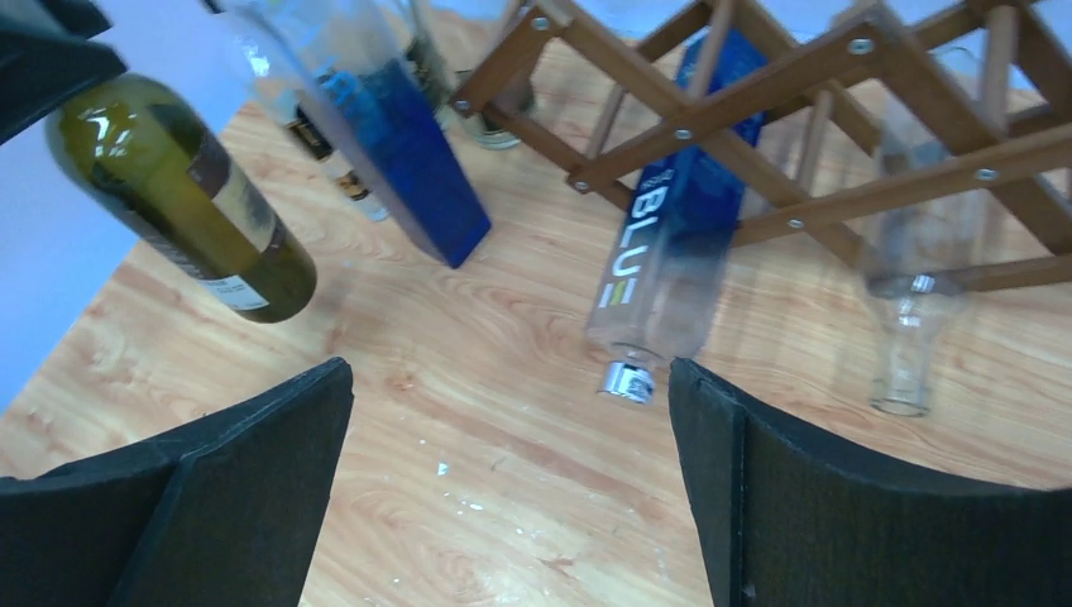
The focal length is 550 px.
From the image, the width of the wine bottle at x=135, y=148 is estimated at 7 centimeters.
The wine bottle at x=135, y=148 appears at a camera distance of 28 centimeters.
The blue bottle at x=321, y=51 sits 30 centimeters from the camera.
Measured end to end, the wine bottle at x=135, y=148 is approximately 20 centimeters.
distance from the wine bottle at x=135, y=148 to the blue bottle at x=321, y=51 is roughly 11 centimeters
